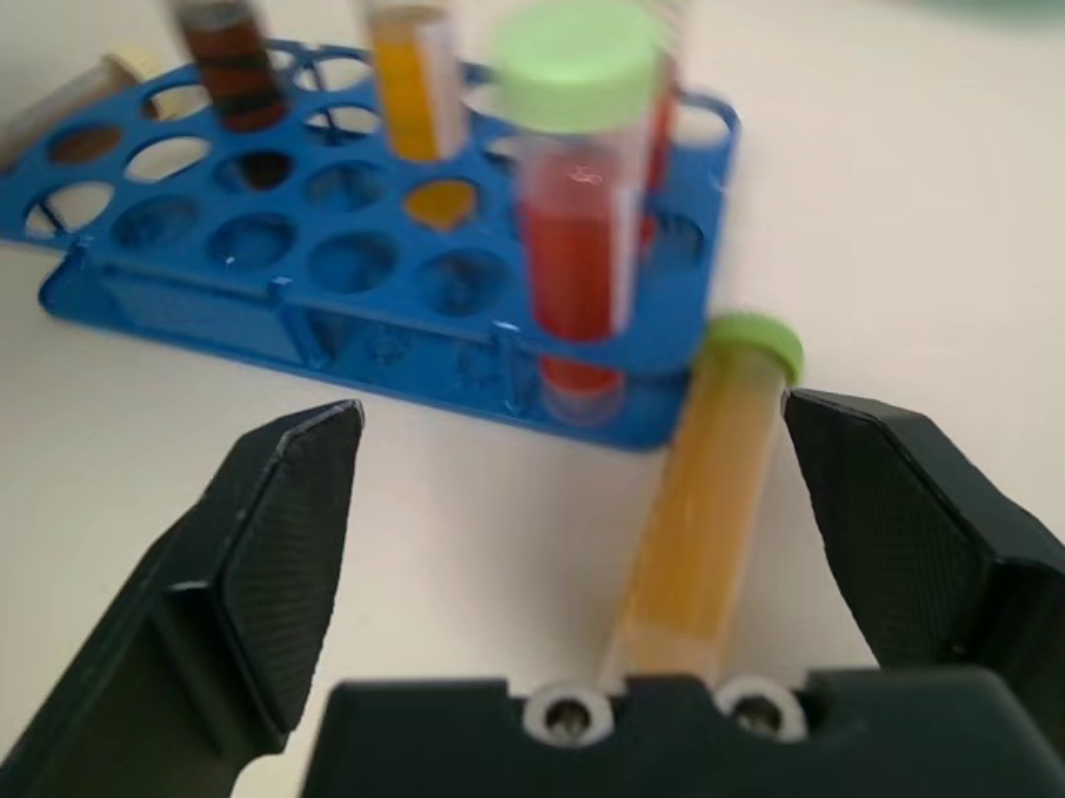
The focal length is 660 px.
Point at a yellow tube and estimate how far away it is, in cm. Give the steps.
Location: (686, 581)
Edge pixels: (660, 491), (753, 516)
Size in pixels = √((753 - 660)² + (516 - 491)²) = 96 px
Actual size ≈ 2.5 cm
Distance = focal length · actual size / size in pixels = 660 · 2.5 / 96 = 17.2 cm
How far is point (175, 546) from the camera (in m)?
0.063
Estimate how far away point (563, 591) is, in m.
0.182
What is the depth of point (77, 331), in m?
0.241
